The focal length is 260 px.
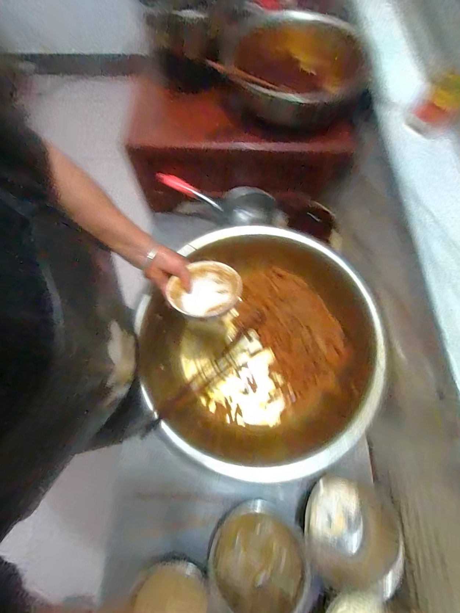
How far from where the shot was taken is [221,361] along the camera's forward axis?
2.326 feet

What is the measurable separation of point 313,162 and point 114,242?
0.591 meters

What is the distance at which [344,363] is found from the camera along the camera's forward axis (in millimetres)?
644

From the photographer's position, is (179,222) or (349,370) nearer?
(349,370)

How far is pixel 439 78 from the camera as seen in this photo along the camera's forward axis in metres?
0.505

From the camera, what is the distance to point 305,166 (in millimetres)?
742

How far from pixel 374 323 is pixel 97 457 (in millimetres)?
739

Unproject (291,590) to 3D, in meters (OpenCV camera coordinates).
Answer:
(0.120, 0.555, 0.508)

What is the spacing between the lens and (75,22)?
2.223 feet

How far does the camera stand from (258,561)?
551 millimetres

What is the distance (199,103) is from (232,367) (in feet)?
2.396

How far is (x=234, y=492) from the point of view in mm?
629

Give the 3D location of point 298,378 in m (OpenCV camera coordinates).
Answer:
(0.176, 0.187, 0.671)

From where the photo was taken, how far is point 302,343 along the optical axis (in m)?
0.693

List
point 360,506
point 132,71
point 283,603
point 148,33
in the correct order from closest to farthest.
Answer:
point 283,603 < point 360,506 < point 148,33 < point 132,71

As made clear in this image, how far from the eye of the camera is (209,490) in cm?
62.9

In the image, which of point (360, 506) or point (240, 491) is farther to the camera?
point (240, 491)

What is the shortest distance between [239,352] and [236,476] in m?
0.301

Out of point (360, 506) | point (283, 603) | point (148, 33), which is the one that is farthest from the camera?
point (148, 33)

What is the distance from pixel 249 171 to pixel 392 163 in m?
0.382

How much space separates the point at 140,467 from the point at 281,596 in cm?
38.3

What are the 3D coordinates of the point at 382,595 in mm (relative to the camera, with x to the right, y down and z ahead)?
(285, 540, 487)

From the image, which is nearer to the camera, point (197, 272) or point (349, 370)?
point (197, 272)
